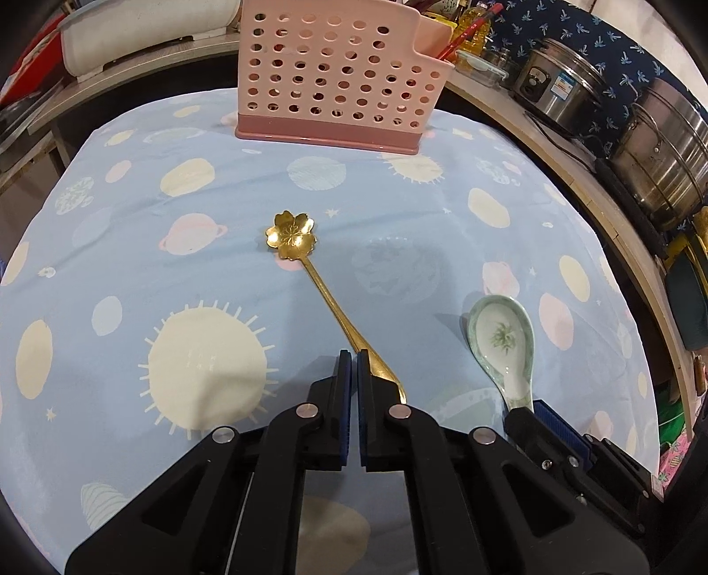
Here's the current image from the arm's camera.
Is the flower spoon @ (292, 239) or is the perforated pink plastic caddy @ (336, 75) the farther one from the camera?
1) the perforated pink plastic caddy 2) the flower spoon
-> 1
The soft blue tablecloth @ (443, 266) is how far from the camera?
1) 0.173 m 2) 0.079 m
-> 1
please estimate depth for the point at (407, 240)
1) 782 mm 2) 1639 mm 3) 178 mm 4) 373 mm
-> 3
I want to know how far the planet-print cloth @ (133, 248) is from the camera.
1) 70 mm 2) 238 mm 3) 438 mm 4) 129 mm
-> 4
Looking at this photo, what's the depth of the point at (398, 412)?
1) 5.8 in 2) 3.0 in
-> 2
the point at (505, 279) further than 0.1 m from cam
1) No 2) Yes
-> 2
